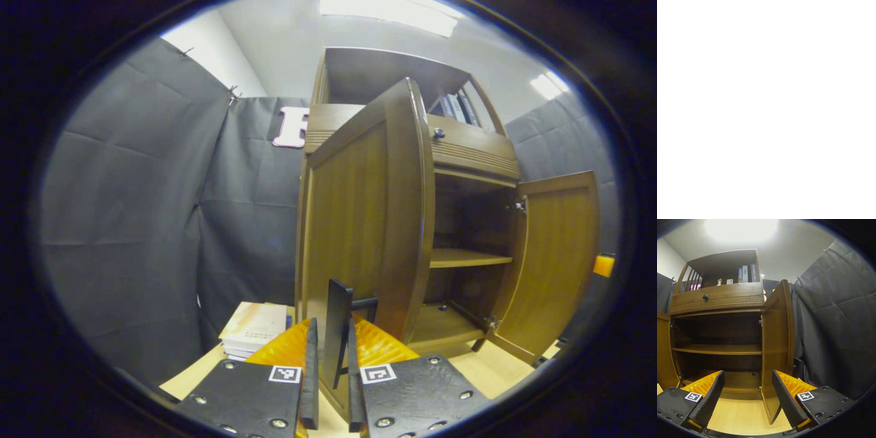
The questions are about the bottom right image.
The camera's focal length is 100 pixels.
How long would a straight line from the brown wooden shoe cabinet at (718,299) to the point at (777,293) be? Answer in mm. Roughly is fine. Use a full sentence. The distance from the brown wooden shoe cabinet at (718,299) to the point at (777,293) is 337 mm.
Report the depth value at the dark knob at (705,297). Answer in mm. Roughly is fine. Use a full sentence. The camera sees the dark knob at (705,297) at a depth of 387 mm.
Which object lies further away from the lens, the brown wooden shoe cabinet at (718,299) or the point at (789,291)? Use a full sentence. Of the brown wooden shoe cabinet at (718,299) and the point at (789,291), the one farther from the camera is the brown wooden shoe cabinet at (718,299).
